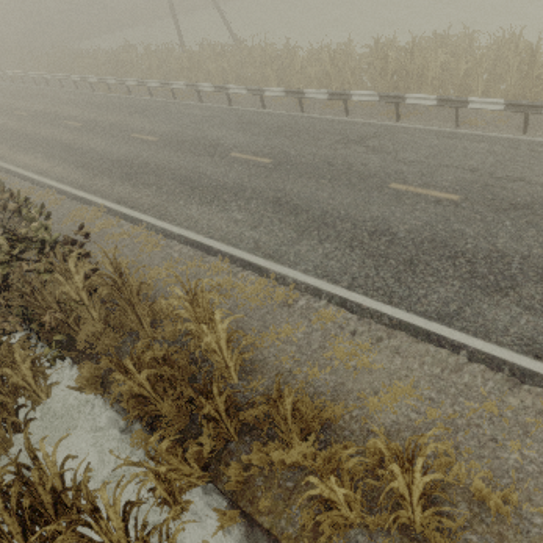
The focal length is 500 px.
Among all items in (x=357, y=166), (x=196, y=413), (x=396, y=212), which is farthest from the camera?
(x=357, y=166)

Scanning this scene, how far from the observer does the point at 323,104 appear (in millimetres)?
18582

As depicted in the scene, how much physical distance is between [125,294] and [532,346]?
6.62 meters

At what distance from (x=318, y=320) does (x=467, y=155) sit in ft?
21.1

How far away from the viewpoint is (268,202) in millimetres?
12400

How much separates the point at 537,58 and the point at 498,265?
833cm

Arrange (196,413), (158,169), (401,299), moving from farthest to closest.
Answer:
(158,169) → (401,299) → (196,413)

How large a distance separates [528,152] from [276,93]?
9585 millimetres

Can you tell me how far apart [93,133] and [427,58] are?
1323 cm

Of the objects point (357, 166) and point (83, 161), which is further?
point (83, 161)

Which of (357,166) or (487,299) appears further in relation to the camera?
(357,166)

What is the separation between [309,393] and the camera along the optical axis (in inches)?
296

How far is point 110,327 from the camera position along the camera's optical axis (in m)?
9.79

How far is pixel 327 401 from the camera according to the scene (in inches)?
265

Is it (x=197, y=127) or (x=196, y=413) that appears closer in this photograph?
(x=196, y=413)

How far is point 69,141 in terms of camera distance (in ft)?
67.7

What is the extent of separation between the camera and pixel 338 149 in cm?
1408

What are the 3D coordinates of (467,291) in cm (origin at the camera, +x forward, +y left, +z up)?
(813, -330, -35)

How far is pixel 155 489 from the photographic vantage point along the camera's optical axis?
633 cm

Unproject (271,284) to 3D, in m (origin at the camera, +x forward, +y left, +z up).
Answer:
(9.97, -0.04, -0.25)

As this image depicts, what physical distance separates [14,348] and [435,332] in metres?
6.88

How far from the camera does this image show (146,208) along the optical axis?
13.9 m

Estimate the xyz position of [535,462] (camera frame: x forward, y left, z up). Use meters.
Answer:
(5.75, -3.19, -2.30)
